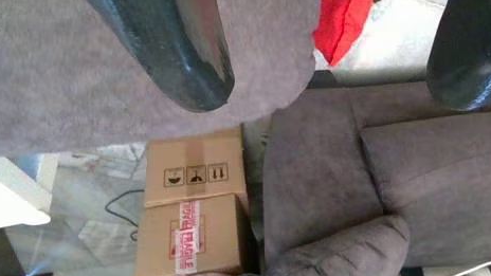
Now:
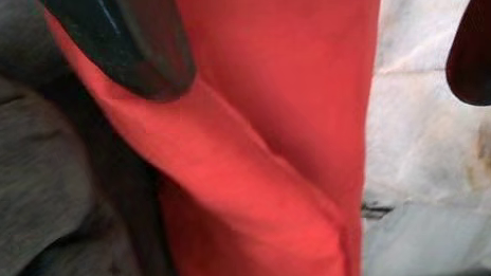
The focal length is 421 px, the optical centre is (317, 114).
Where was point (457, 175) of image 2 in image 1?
out of view
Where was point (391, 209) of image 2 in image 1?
out of view
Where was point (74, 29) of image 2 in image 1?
on the gripper
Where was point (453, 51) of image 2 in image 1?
on the gripper
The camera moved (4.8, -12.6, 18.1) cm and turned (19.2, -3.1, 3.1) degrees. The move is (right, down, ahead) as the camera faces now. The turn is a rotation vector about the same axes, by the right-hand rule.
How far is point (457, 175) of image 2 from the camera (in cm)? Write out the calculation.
Same point in image 1: out of view, so can't triangulate
Estimated depth ~ 78.7 cm
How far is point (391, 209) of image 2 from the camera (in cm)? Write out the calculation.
Same point in image 1: out of view, so can't triangulate
Estimated depth ~ 80.3 cm
